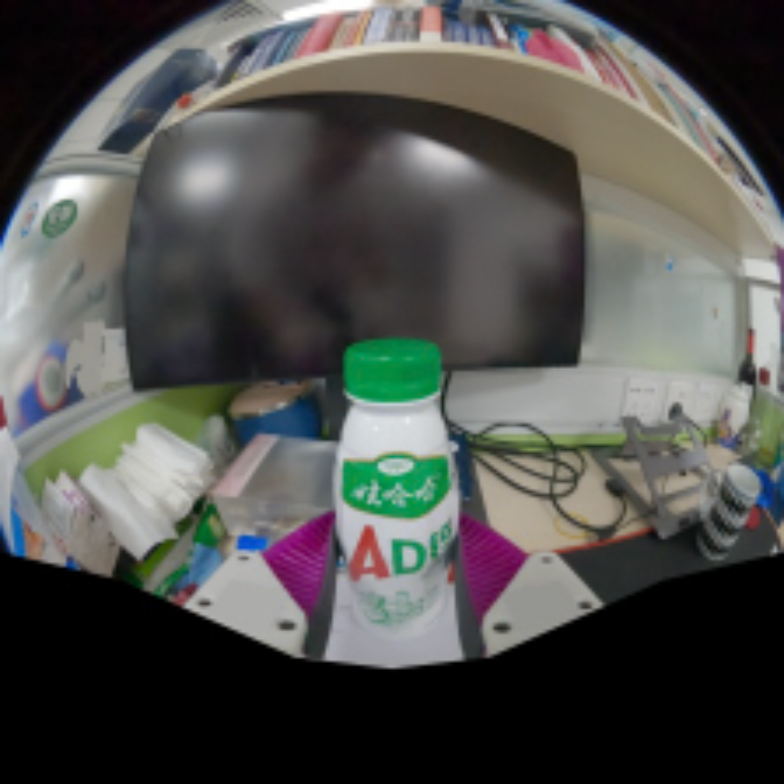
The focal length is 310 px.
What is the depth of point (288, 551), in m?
0.101
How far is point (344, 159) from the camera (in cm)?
24.1
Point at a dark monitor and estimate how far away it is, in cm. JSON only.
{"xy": [274, 239], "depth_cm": 25.8}
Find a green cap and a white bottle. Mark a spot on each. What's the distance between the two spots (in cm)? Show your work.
Green cap: pixel (376, 372), depth ≈ 9.4 cm
White bottle: pixel (397, 481), depth ≈ 9.8 cm
Offset across the image ≈ 3.6 cm
Depth offset = 9.8 - 9.4 = 0.4 cm
Distance = sqrt(offset across the image^2 + depth offset^2) = sqrt(3.6^2 + 0.4^2) = 3.6 cm
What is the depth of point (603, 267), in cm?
39.1
